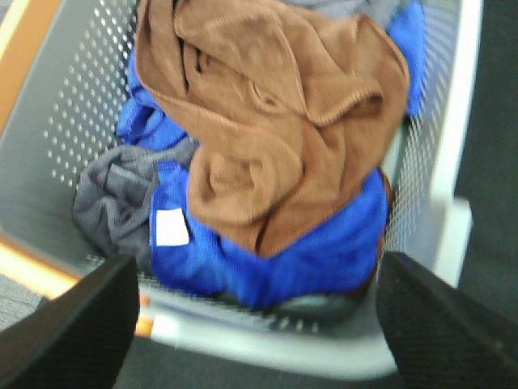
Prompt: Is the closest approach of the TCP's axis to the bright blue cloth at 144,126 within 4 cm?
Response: No.

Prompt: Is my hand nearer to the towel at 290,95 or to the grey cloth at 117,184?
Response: The towel.

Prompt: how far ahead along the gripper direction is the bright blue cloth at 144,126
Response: 26.5 cm.

